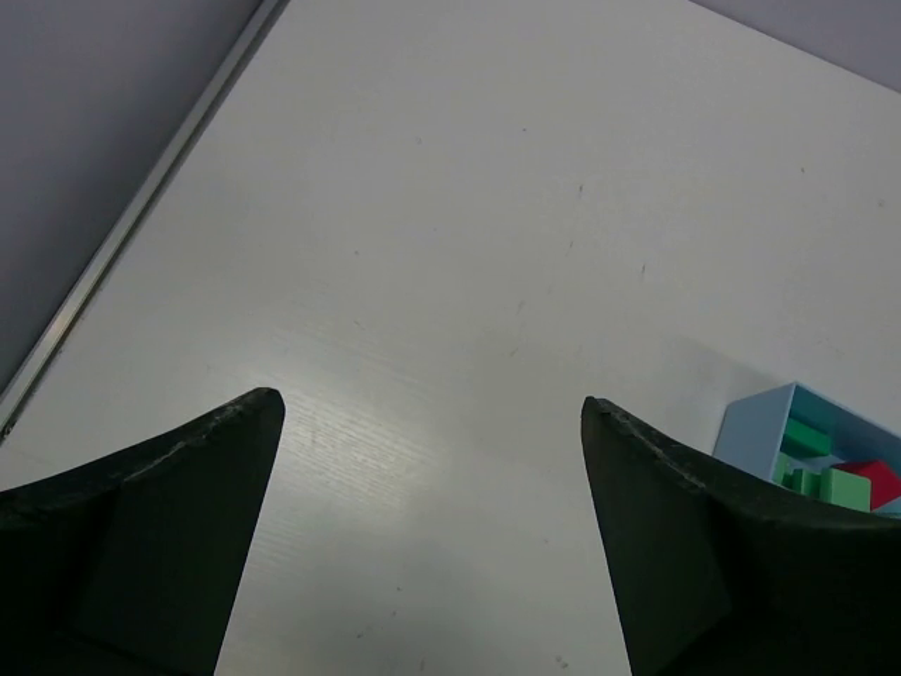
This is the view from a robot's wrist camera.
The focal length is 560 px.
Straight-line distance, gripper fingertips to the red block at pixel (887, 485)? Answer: Close to 0.404 metres.
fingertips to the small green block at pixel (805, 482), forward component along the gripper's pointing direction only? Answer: 0.084 metres in the pointing direction.
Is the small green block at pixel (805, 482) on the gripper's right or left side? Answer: Should be right.
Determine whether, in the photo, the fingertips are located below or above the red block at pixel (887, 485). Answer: The fingertips appear above the red block at pixel (887, 485) in the photo.
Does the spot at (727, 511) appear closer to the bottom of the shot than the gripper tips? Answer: Yes.
